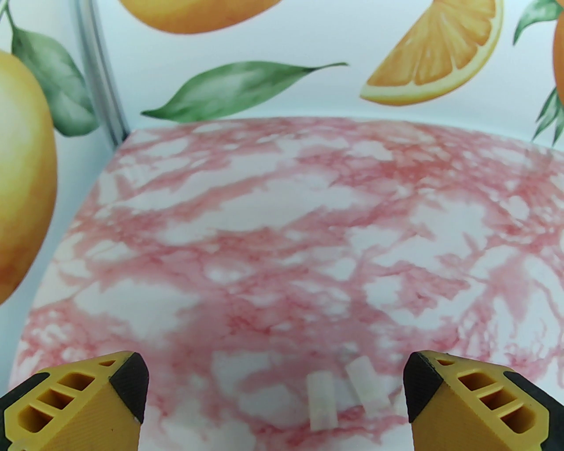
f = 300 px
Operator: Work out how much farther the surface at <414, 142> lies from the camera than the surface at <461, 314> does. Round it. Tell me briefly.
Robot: The surface at <414, 142> is farther by 15 cm.
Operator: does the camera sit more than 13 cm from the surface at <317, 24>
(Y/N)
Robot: Y.
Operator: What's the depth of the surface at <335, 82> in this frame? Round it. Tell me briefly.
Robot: It's roughly 37 cm from the lens.
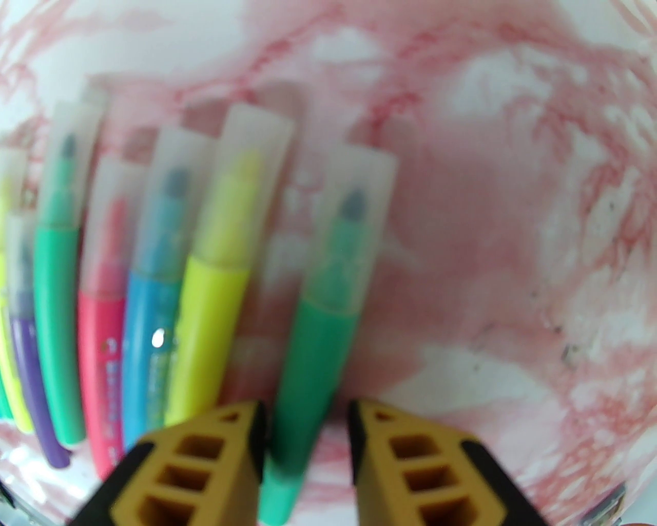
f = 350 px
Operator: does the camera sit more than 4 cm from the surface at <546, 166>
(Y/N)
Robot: Y.
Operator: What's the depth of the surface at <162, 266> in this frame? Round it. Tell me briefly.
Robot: It's roughly 8 cm from the lens.
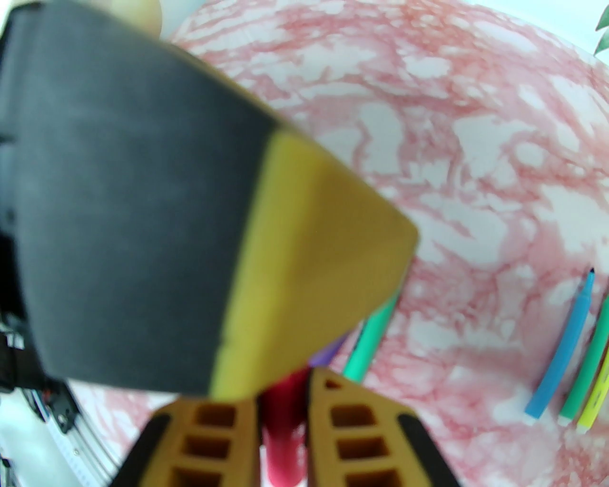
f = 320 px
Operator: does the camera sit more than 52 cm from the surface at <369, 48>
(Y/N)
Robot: N.
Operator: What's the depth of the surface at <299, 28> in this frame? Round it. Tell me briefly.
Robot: It's roughly 36 cm from the lens.
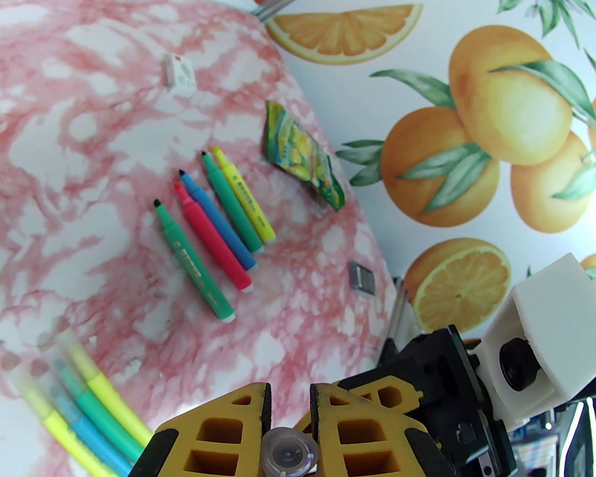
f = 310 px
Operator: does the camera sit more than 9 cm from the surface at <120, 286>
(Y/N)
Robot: Y.
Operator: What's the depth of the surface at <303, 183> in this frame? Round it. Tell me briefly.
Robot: It's roughly 47 cm from the lens.
